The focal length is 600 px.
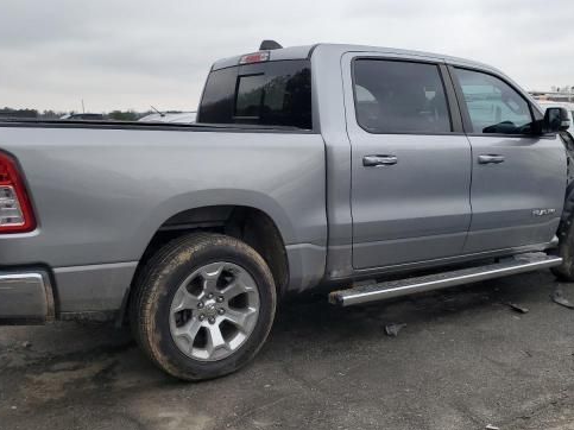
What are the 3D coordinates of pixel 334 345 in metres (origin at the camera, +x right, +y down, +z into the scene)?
(0.32, 0.87, 3.99)

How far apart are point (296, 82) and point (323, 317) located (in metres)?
1.77

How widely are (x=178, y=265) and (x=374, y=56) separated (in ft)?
6.51

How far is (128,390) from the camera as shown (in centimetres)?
327

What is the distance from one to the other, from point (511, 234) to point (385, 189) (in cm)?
148

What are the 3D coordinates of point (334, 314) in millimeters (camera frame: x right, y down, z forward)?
(367, 767, 4601)

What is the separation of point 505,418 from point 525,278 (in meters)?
3.06

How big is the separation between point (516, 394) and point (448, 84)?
2.23 meters

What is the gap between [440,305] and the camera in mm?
4868

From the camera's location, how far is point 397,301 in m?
4.97

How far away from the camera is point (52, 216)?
2.81m

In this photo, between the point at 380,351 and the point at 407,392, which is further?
the point at 380,351

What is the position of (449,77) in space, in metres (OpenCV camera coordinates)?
(1.19, -1.00, 4.41)

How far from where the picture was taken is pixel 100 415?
2988mm

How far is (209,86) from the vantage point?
492cm

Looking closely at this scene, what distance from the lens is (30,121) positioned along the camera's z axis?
112 inches

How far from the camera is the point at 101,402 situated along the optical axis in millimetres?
3127

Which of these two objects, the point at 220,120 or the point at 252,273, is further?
the point at 220,120

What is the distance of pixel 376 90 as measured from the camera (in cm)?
400

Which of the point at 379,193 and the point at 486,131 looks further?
the point at 486,131

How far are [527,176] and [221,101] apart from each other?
8.14ft

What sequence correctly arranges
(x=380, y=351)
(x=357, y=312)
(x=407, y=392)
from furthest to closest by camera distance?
(x=357, y=312) > (x=380, y=351) > (x=407, y=392)

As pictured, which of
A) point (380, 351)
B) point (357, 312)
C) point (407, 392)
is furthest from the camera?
point (357, 312)
